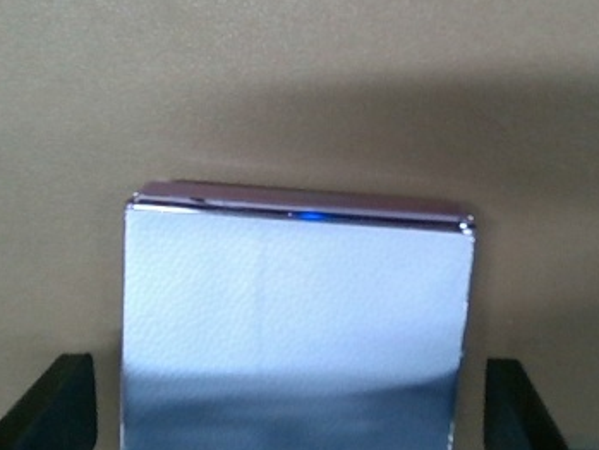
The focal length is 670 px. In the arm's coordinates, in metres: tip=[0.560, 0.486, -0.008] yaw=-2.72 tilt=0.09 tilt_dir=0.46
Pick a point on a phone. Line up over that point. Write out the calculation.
Phone: pixel (294, 363)
Where the gripper would land: (296, 375)
Gap right in the picture ≈ 0.003 m
Gap up in the picture ≈ 0.013 m
Picture right, in the arm's axes = (cos(yaw), sin(yaw)) = (cos(-2.72), sin(-2.72)) = (-0.912, -0.409)
Picture up, in the arm's axes = (-sin(yaw), cos(yaw)) = (0.409, -0.912)
Move = gap right × picture right + gap up × picture up = 0.003 × (-0.912, -0.409) + 0.013 × (0.409, -0.912) = (0.003, -0.013) m
Goal = tip + move = (0.560, 0.486) + (0.003, -0.013) = (0.563, 0.473) m
Distance to move = √(0.003² + (-0.013)²) = 0.013 m
Lined up before the move (within 0.02 m)? 0.013 < 0.02, so yes
